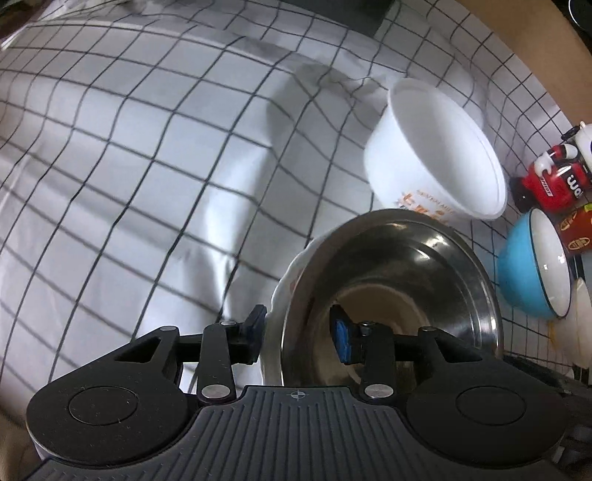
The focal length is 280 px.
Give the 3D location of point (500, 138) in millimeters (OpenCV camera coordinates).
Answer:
(324, -171, 329)

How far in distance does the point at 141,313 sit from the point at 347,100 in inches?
10.96

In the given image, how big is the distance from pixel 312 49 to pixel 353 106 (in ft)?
0.33

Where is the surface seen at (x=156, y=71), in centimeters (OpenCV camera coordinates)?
(-11.8, -14.3, 17.0)

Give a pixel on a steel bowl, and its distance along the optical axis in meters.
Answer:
(392, 289), 0.188 meters

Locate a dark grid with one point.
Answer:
[147, 155]

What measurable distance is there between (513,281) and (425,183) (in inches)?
7.23

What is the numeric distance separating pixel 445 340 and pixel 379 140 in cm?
17.3

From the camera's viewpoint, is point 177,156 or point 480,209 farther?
point 480,209

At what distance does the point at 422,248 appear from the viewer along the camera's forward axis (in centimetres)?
17.2

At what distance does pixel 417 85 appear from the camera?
0.709ft

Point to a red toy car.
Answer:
[551, 177]

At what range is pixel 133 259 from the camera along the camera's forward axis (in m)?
0.16

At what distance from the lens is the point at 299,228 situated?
0.670ft

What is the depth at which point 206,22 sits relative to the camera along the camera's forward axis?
9.58 inches

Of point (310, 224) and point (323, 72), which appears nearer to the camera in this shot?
point (310, 224)

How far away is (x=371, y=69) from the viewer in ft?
0.94

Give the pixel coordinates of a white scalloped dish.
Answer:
(286,285)

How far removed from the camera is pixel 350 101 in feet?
0.89

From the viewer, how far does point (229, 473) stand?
0.113 feet

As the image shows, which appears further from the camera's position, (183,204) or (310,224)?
(310,224)
